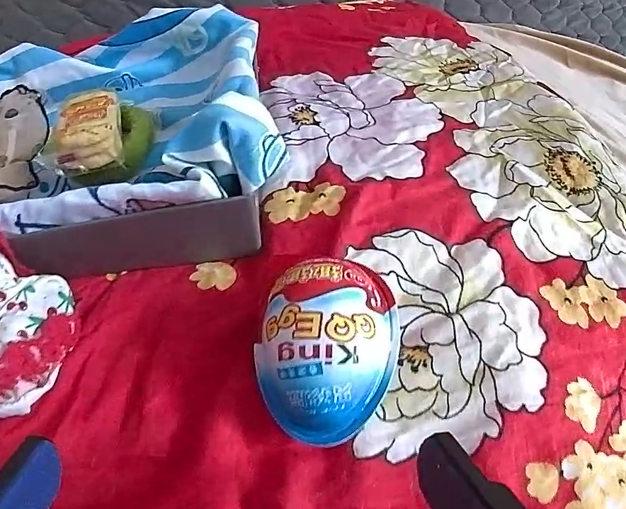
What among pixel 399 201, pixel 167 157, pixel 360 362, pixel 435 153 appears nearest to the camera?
pixel 360 362

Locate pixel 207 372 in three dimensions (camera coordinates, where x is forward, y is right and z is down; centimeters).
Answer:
(16.5, -4.2, 4.7)

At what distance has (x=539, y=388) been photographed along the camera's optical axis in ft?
0.511

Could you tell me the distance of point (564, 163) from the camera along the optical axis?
0.811 feet

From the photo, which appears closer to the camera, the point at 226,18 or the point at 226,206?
the point at 226,206

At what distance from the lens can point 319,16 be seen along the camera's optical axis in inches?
16.73

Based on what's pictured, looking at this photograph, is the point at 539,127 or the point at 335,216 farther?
the point at 539,127

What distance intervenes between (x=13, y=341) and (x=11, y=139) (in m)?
0.126

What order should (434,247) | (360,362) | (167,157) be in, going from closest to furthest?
(360,362) → (167,157) → (434,247)

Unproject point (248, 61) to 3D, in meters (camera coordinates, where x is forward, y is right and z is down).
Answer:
(0.253, -0.036, -0.122)

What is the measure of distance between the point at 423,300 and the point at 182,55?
0.926ft

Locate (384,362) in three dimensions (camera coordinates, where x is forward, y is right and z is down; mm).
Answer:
(142, 24, 35)

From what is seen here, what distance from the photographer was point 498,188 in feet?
0.770

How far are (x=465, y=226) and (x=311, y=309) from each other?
0.112 m

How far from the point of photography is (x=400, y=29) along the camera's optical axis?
39.7 cm

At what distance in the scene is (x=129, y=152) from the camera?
0.243 meters

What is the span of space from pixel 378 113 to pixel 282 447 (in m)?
0.229

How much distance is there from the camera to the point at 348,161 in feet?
0.827

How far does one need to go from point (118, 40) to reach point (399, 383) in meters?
0.330

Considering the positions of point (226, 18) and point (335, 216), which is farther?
point (226, 18)

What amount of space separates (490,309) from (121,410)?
0.162 metres

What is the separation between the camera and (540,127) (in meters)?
0.273

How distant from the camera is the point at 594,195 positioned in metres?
0.228
